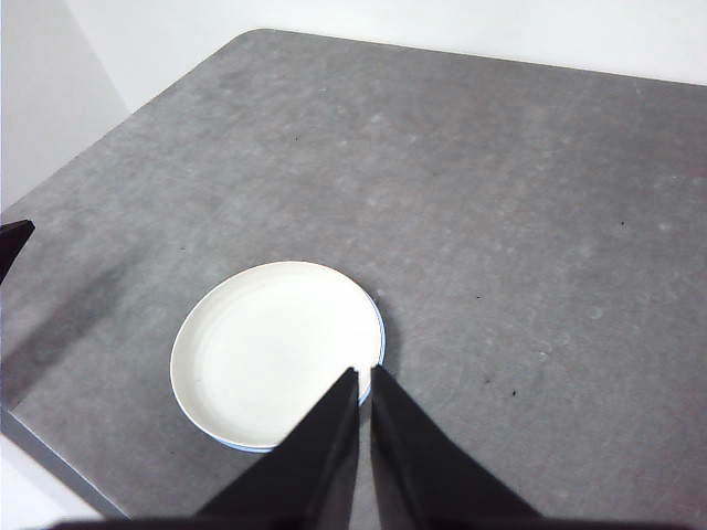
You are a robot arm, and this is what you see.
- The spot at (x=479, y=424) to the white plate located at (x=271, y=348), how far?
A. 214mm
B. 62mm
C. 115mm
D. 34mm
- A.
- What is the depth value of the white plate located at (x=271, y=348)?
A. 138mm
B. 72mm
C. 504mm
D. 264mm
- C.
- Does the gap between the lens and the spot at (x=464, y=93) exceed 1600mm?
A. Yes
B. No
- B.
- The spot at (x=11, y=485) further away than the spot at (x=306, y=459)?
A. Yes
B. No
- A.
- Need depth of the spot at (x=136, y=457) from the camera.
A. 242mm
B. 66mm
C. 126mm
D. 463mm
- D.
- Depth reading at the spot at (x=509, y=473)?
A. 1137mm
B. 1919mm
C. 399mm
D. 673mm
- C.
- In three-dimensional space, how far apart are the spot at (x=306, y=459) and the spot at (x=464, y=93)?
A. 747mm
B. 1491mm
C. 374mm
- A.
- Can you see whether the spot at (x=479, y=424) or the spot at (x=74, y=278) is farther from the camera?
A. the spot at (x=74, y=278)
B. the spot at (x=479, y=424)
- A.
